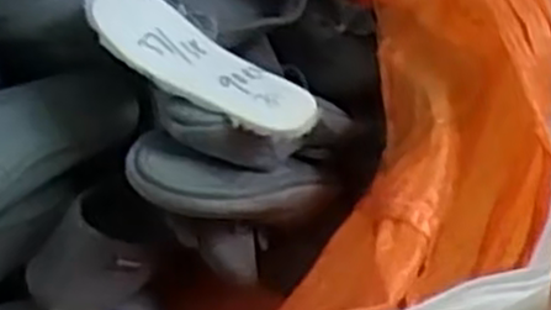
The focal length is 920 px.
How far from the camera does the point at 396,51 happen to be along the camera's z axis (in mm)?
842

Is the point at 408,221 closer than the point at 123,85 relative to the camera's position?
Yes

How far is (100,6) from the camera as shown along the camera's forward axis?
2.479ft

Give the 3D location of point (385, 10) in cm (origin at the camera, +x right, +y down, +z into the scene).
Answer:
(11.1, -14.6, 92.5)

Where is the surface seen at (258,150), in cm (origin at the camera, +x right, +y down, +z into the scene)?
(-1.4, -0.4, 73.6)

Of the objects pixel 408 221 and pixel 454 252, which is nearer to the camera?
pixel 408 221

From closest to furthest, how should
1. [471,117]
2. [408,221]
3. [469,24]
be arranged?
[408,221]
[471,117]
[469,24]

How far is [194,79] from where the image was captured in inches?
29.04

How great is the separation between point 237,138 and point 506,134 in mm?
257

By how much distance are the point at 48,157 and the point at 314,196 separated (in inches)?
9.06

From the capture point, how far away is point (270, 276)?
841 mm

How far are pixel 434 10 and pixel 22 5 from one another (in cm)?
39.8

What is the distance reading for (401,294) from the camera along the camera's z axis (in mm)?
666

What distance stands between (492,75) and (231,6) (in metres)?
0.25

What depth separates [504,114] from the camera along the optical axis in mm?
825

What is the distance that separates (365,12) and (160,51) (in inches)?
12.33

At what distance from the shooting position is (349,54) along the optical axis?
3.146 feet

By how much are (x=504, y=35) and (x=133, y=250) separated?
1.204 feet

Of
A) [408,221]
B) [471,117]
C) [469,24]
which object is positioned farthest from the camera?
[469,24]

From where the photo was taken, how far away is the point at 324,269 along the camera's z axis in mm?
797

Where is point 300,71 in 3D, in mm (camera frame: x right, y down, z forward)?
(25, -86, 943)

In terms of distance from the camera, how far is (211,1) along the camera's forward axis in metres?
0.85

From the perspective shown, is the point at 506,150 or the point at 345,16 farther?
the point at 345,16
